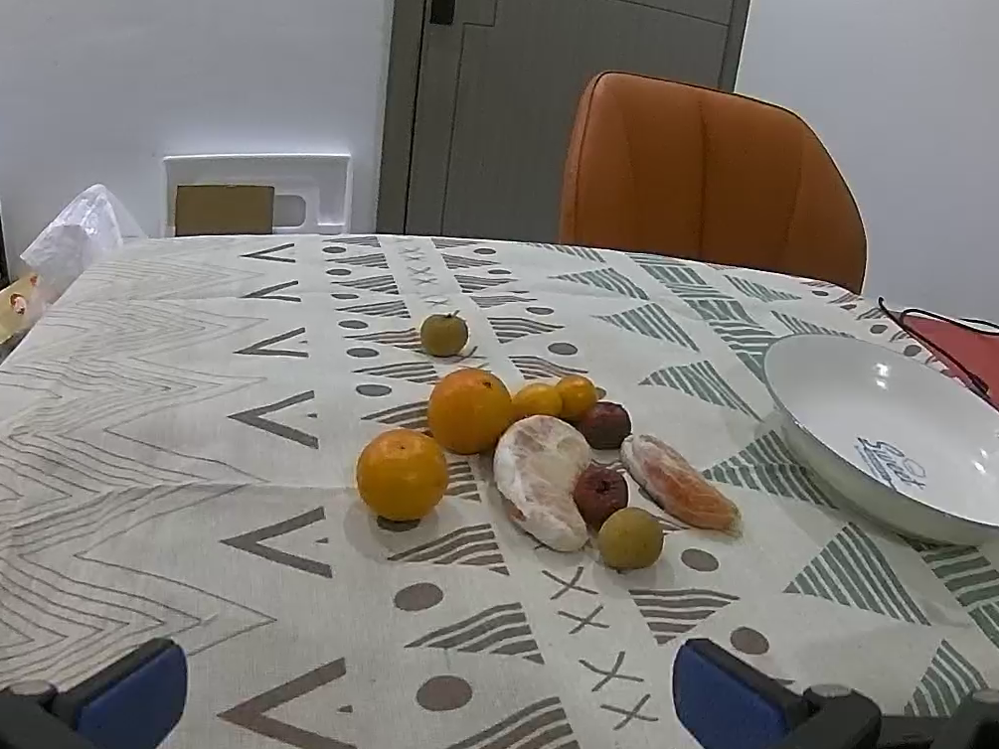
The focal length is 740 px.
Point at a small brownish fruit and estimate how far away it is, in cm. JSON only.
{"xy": [598, 490], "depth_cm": 31.5}
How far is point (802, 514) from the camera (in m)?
0.339
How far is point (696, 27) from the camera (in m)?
1.529
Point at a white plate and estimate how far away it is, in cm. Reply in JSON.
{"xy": [897, 436], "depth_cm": 40.8}
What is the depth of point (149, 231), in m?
1.673
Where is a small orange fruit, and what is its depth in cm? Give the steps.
Position in the image: (400, 463)
Edges: (356, 475), (447, 475)
Apparent size = 447 − 356 = 91 px
Actual size ≈ 3.7 cm
Distance = focal length × actual size ÷ apparent size = 740 × 3.7 ÷ 91 = 30.1 cm
